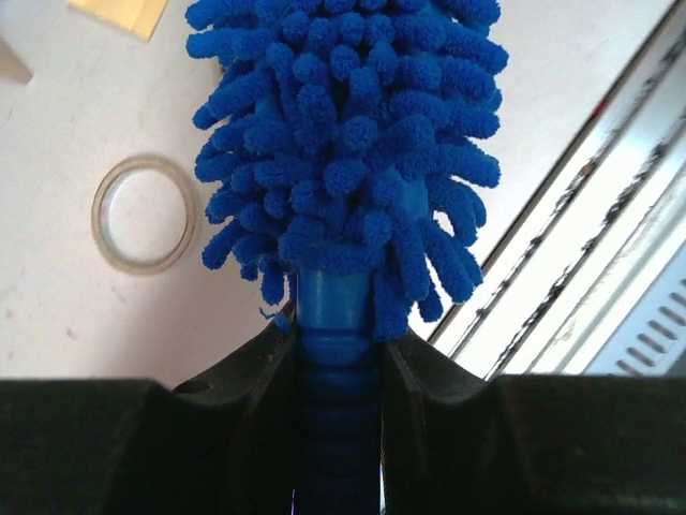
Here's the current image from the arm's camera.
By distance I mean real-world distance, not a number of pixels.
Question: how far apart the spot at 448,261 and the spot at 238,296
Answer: Estimated: 24.2 cm.

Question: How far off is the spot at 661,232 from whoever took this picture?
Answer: Around 27.2 cm.

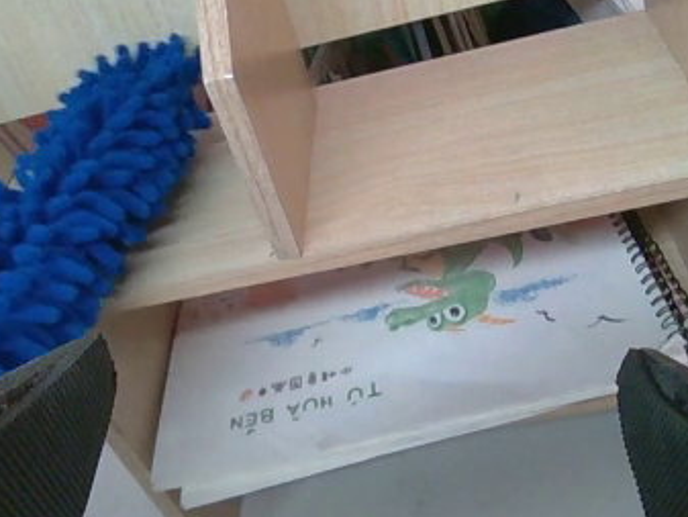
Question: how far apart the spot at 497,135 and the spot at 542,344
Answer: Estimated: 11.4 cm.

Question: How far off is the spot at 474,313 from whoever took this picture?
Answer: Around 44.2 cm.

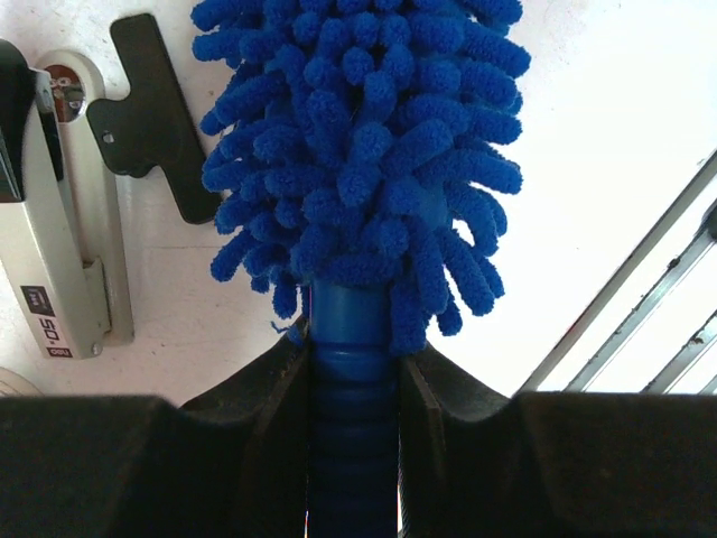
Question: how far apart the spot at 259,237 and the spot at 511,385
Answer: Estimated: 16.2 cm.

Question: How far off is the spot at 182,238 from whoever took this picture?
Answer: Around 23.0 cm.

